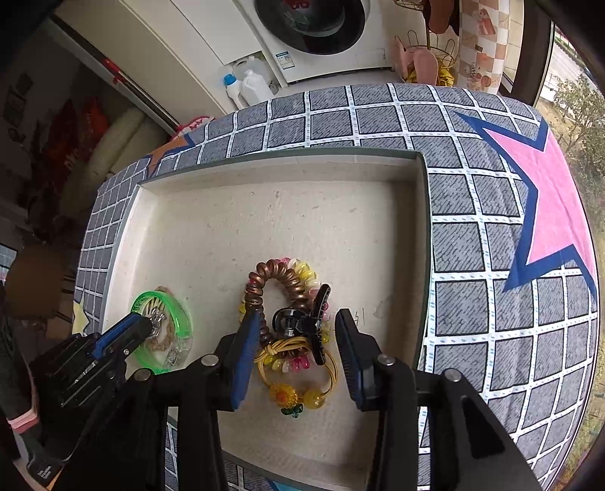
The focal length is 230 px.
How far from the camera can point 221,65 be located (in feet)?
2.854

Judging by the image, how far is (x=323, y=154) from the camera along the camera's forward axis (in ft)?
0.458

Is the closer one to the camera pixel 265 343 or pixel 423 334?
pixel 423 334

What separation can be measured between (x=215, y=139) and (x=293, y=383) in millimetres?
254

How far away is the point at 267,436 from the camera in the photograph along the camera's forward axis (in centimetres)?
13.0

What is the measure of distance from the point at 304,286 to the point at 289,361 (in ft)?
0.154

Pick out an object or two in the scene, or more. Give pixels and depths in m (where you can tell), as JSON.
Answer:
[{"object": "brown spiral tie", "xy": [280, 271]}, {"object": "shallow cream tray", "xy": [271, 212], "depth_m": 0.175}, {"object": "green bangle", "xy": [177, 313]}, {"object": "small silver metal trinket", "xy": [156, 316], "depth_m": 0.182}, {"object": "flower", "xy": [284, 394], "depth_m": 0.124}]

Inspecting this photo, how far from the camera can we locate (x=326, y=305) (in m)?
0.137

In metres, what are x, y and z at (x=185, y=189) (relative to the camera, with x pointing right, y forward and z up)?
(-0.117, 0.219, 0.072)

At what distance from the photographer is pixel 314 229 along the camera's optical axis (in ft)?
0.521

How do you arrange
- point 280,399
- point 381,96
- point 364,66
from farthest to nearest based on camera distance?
point 364,66
point 381,96
point 280,399

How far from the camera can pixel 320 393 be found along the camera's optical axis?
120mm

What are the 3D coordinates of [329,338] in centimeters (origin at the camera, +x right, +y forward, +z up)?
(2.0, 13.3, -4.8)

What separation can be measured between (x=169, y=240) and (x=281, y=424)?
7.67 inches

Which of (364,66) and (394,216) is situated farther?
(364,66)

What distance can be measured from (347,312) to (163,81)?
1109 mm

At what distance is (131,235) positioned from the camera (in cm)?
22.2

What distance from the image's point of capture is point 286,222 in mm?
167
